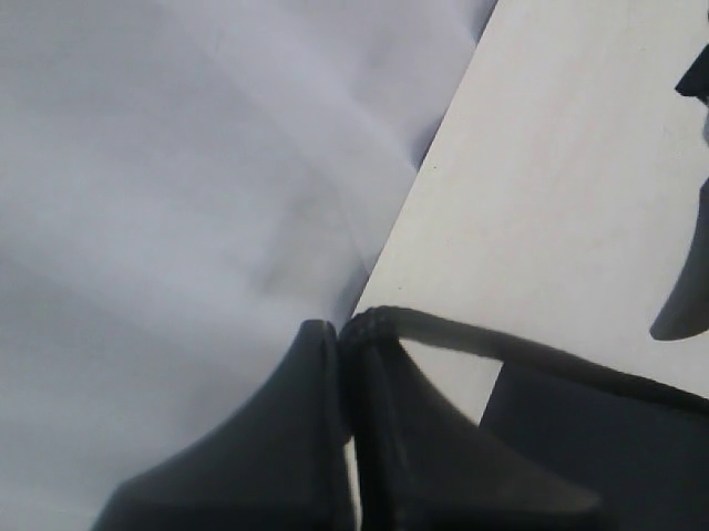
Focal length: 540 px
**closer to camera: the spot at column 207, row 465 or the spot at column 230, row 351?**
the spot at column 207, row 465

**closer to camera: the spot at column 64, row 480 or the spot at column 595, row 199?**
the spot at column 64, row 480

**Estimate the camera's range to the spot at column 257, row 219.**
about 481 millimetres

**Give me the depth of the spot at column 454, row 324.**
about 482 millimetres

**More than 270 millimetres between the camera and the spot at column 390, row 321? (yes/no)**
yes

